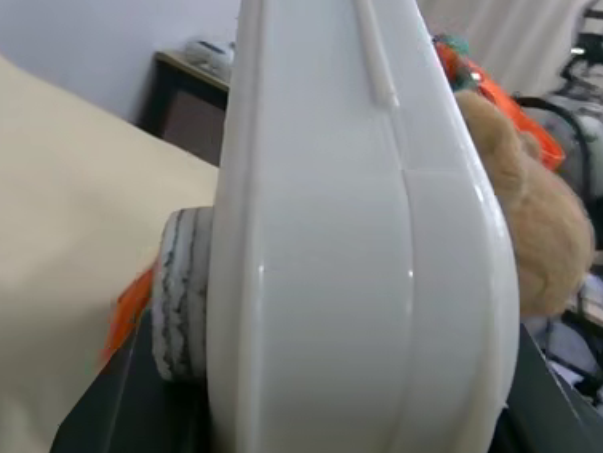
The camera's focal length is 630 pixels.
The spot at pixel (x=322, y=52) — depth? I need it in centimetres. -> 7.4 centimetres.
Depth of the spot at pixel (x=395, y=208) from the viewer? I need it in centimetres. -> 6.1 centimetres.
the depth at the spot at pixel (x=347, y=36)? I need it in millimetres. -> 76 millimetres.
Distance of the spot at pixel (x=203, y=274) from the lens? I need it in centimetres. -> 6.6 centimetres.
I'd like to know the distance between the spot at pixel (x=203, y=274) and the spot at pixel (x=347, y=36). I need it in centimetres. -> 3.4 centimetres.
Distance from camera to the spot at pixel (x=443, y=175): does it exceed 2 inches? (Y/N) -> Y.
